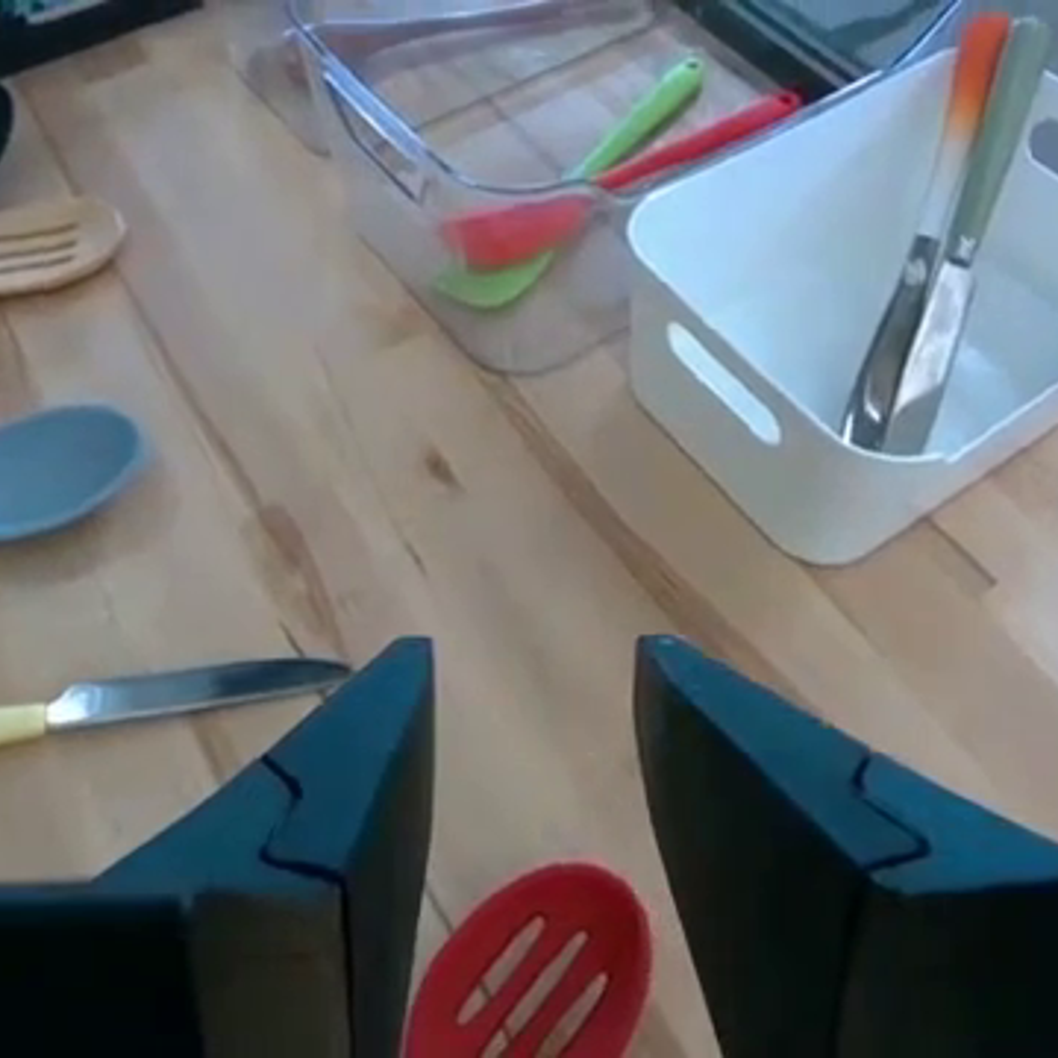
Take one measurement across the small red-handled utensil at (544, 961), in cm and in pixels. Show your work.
True size ≈ 6.1 cm
Edges: (436, 961), (650, 961)
Size in the image = 650 - 436 = 214 px
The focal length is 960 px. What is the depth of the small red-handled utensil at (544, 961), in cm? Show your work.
Depth = focal length · true size / size in the image = 960 · 6.1 / 214 = 27.4 cm
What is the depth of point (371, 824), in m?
0.07
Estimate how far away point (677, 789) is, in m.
0.09
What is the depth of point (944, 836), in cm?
6.3
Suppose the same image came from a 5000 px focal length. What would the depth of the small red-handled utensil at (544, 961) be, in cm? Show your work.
Depth = focal length · true size / size in the image = 5000 · 6.1 / 214 = 142.5 cm
